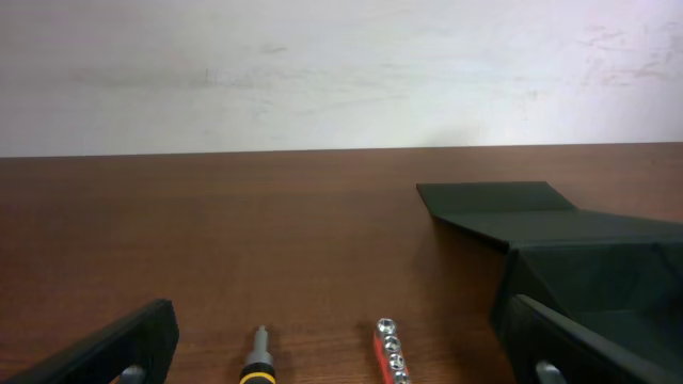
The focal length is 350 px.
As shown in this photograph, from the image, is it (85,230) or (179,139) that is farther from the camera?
(179,139)

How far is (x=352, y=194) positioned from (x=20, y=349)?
1.252 ft

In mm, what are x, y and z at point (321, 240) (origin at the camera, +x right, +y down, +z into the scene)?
(-25, 57, 415)

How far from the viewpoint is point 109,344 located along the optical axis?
0.225 ft

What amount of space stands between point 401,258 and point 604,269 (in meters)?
0.184

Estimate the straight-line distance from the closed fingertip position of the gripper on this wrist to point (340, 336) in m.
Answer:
0.221

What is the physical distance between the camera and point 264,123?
0.623 meters

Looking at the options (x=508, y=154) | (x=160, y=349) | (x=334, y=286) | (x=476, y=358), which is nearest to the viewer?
(x=160, y=349)

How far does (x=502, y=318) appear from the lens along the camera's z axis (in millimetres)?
293

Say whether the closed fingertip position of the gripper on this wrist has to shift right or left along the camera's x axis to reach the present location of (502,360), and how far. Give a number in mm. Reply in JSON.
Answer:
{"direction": "right", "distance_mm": 131}

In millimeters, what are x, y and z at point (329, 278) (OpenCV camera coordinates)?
(-14, 89, 359)

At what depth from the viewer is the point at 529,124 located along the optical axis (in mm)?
663

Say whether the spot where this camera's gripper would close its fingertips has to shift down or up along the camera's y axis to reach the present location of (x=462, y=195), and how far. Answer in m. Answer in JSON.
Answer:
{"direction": "up", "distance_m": 0.029}

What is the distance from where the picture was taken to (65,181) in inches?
21.00

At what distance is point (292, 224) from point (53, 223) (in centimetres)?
30.6

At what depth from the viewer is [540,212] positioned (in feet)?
1.515

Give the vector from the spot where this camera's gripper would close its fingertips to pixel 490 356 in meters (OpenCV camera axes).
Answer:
(0.122, 0.101, 0.186)

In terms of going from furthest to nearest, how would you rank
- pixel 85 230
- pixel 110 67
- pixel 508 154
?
pixel 508 154 → pixel 110 67 → pixel 85 230

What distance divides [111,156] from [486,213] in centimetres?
63.3

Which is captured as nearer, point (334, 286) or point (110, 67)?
point (334, 286)

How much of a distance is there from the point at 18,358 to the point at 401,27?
61.0cm

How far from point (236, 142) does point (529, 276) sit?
52.8 cm

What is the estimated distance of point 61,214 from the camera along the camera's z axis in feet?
1.494

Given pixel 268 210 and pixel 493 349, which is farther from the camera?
pixel 268 210

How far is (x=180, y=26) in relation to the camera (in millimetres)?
538

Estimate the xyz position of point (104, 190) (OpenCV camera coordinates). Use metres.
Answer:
(-0.358, -0.004, 0.516)

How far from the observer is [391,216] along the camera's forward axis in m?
0.463
